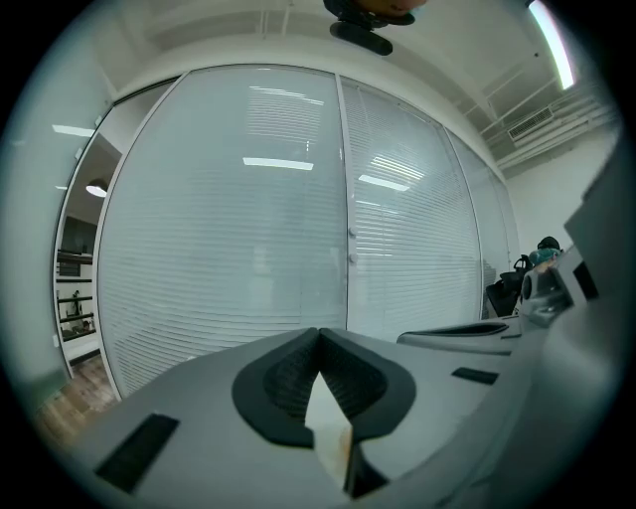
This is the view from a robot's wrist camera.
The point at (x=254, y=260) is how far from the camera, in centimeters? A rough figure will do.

approx. 44 cm

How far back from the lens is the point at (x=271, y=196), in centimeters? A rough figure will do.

approx. 47 cm

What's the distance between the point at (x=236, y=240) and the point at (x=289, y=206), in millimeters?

approx. 205 mm

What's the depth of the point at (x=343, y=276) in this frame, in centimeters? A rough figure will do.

approx. 50 cm

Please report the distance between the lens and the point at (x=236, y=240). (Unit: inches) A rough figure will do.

approx. 17 in

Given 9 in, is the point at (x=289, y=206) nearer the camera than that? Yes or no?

no

